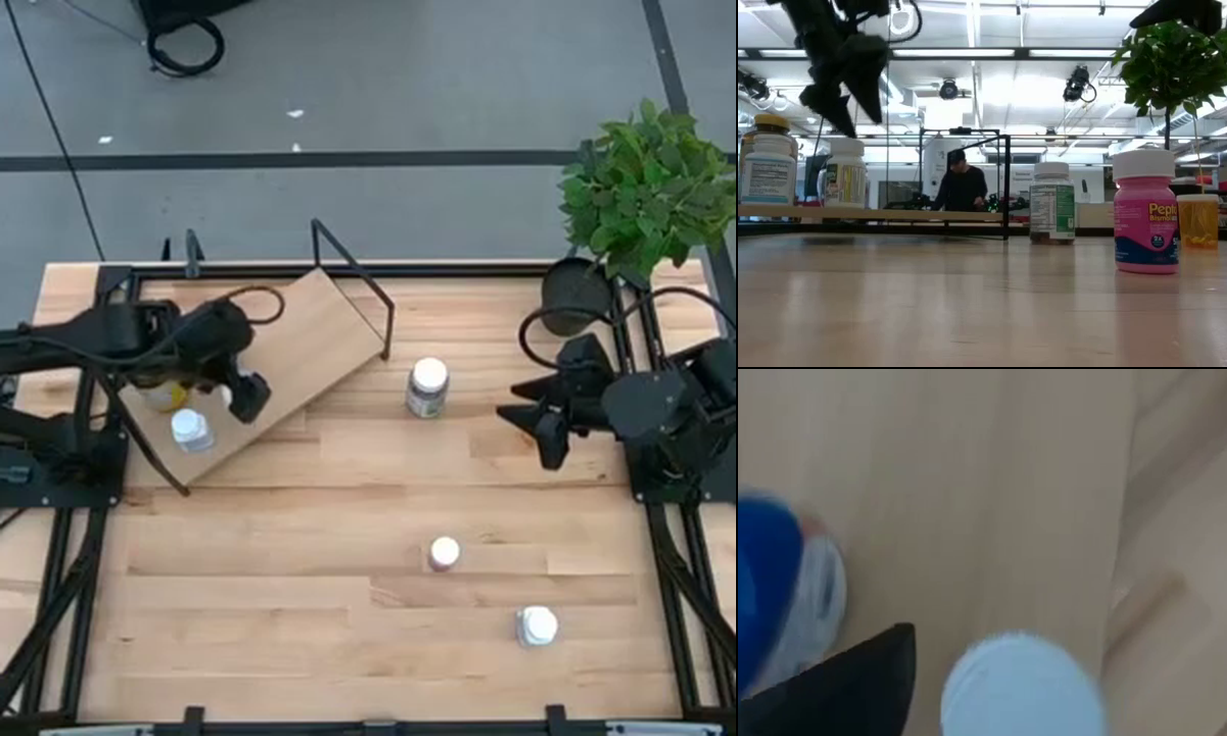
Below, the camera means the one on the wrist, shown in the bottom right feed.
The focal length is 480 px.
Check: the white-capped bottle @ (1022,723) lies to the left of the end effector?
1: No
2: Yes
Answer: 2
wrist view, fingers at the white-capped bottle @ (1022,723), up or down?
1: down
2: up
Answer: 1
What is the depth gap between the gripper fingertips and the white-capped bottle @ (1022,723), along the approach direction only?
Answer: 0.008 meters
